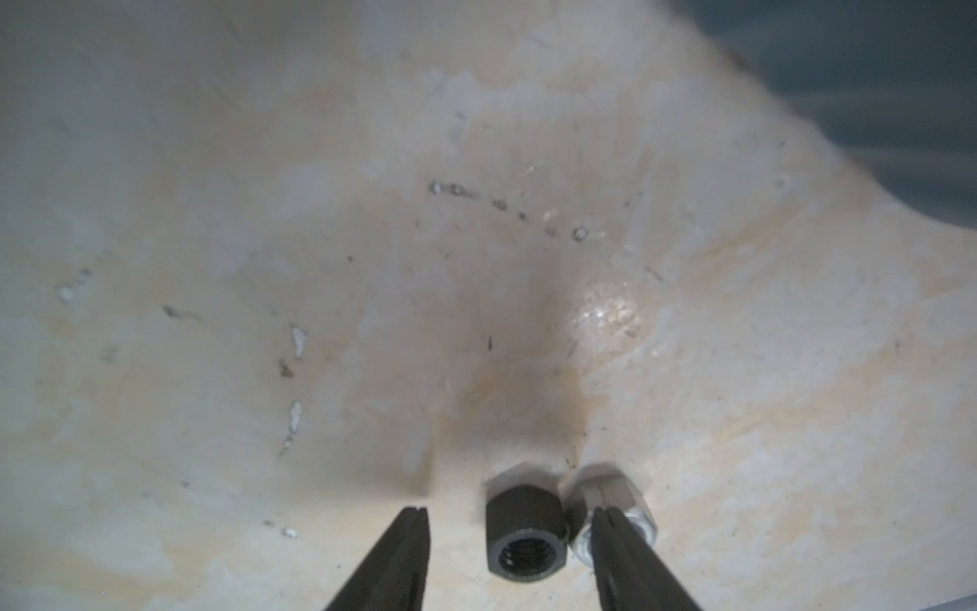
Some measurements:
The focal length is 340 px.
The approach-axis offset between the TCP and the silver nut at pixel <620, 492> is 6 millimetres.
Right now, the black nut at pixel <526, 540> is 12 millimetres from the gripper tips.
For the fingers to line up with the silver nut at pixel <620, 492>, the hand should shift 35 millimetres to the right.
